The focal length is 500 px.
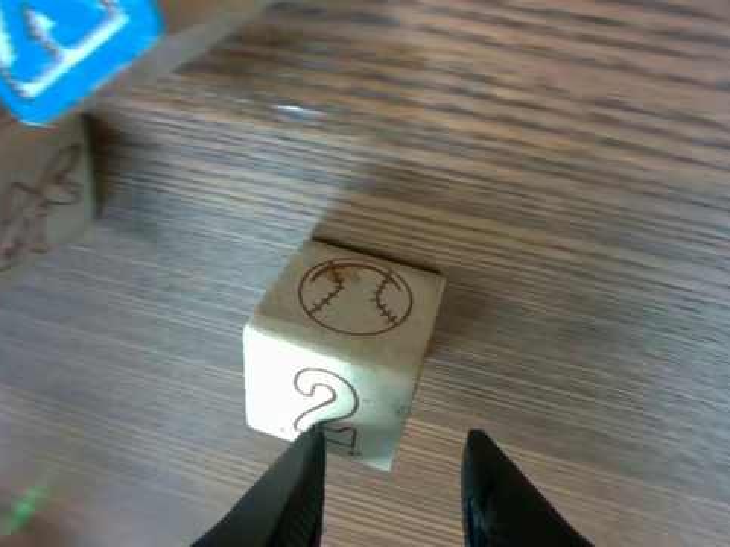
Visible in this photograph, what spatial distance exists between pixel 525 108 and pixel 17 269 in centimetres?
10.1

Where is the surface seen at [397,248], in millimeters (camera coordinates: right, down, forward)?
(7, -5, 100)

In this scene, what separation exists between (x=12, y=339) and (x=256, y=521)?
5.68 inches

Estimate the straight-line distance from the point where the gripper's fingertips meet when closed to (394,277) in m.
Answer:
0.034

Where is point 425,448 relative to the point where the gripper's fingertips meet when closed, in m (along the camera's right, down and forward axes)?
(0.011, 0.015, 0.044)

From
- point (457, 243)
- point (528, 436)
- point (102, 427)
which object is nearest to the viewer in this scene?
point (457, 243)

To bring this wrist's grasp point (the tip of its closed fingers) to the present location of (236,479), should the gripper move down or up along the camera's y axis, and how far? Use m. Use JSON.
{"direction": "down", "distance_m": 0.040}

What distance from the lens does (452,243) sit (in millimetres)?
95

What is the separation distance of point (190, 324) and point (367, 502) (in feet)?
0.278

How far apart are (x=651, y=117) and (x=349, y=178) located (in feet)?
0.169

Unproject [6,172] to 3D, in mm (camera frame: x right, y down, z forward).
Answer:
(-63, -18, 91)

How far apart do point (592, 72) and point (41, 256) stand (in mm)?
111

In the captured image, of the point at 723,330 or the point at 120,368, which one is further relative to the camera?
the point at 120,368

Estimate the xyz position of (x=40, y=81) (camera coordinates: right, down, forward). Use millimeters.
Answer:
(-40, -24, 63)

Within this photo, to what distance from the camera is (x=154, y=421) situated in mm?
172

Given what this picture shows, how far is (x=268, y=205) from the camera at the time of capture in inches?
4.04

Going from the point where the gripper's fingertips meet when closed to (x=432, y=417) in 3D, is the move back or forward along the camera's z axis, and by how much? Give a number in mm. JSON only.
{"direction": "forward", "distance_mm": 34}

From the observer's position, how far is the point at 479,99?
3.06 inches

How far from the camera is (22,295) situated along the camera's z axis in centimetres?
14.8

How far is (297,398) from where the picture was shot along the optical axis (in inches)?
3.68

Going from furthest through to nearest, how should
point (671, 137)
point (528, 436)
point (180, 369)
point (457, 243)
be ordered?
point (180, 369), point (528, 436), point (457, 243), point (671, 137)

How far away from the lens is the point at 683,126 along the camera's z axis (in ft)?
0.234

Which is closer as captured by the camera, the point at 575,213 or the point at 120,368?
the point at 575,213

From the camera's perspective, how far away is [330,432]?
0.096 meters

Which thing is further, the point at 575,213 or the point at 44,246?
the point at 44,246

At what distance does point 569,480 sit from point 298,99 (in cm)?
11.7

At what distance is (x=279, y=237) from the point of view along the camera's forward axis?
10.7 cm
